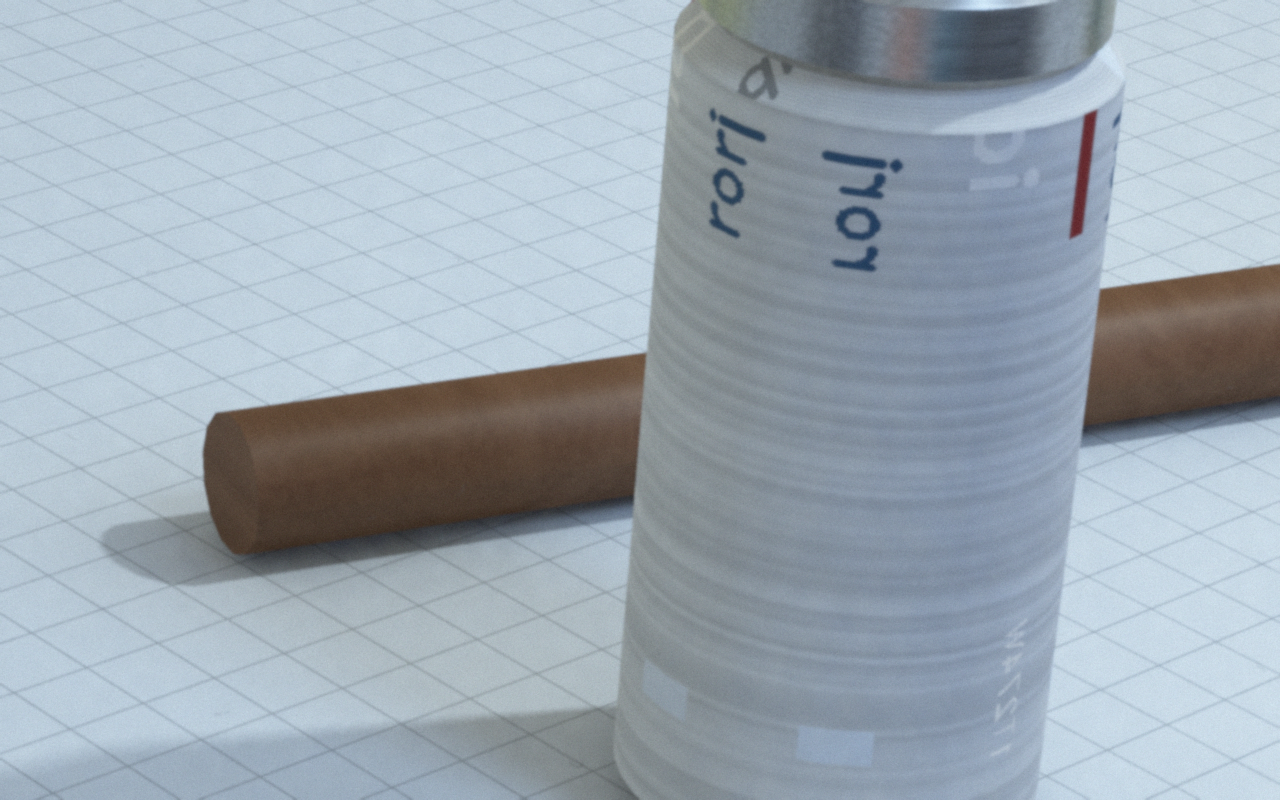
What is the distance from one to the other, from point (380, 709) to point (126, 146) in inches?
9.36

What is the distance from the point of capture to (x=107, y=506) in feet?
2.927

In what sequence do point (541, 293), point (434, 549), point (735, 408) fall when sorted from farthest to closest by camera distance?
1. point (541, 293)
2. point (434, 549)
3. point (735, 408)

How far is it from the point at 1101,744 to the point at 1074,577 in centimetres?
6.0

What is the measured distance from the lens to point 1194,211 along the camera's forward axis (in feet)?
3.449

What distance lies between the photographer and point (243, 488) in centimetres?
86.9

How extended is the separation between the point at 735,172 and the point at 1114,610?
0.168 m

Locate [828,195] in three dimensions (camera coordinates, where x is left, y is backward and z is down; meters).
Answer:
(-0.027, -0.741, -0.029)

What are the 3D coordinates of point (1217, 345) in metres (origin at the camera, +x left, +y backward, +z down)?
(-0.106, -0.947, -0.010)

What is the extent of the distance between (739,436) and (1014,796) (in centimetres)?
7.9

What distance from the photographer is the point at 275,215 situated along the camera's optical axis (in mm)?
1013

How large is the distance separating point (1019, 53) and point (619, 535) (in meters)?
0.186

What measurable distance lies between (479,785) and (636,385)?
4.25 inches

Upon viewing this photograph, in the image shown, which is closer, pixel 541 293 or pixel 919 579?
pixel 919 579

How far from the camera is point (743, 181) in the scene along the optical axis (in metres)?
0.747

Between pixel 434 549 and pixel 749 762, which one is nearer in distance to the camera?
pixel 749 762

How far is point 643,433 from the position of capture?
0.787 meters

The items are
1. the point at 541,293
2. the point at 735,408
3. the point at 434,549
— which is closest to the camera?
the point at 735,408

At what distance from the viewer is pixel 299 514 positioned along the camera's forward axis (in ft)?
2.848

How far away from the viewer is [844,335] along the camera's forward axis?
0.749 metres

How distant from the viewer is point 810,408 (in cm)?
75.5

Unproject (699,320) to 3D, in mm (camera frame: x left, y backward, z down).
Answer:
(-9, -762, -12)
